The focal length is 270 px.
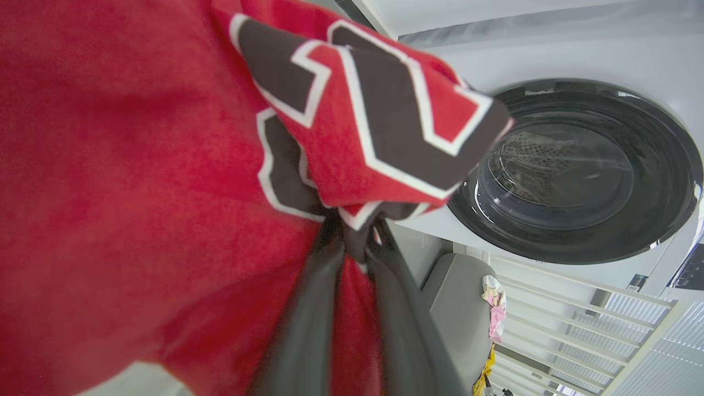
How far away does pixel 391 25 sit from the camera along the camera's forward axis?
2.092 feet

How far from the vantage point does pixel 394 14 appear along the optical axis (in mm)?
604

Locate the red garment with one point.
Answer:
[110,192]
